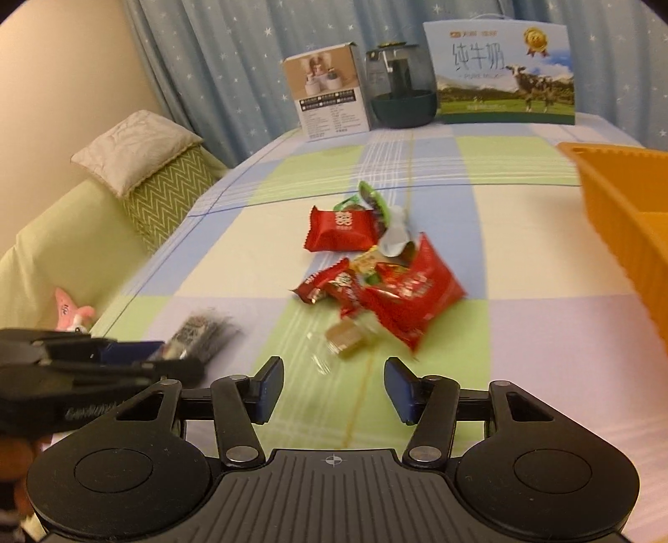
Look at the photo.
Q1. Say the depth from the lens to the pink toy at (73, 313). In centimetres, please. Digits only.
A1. 88.7

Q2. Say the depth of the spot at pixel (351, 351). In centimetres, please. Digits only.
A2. 19.6

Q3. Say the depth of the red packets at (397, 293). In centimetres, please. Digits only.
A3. 17.0

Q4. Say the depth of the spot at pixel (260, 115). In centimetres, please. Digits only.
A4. 110.5

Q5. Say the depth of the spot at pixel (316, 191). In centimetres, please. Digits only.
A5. 38.6

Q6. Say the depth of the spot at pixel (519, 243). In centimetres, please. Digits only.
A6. 22.4

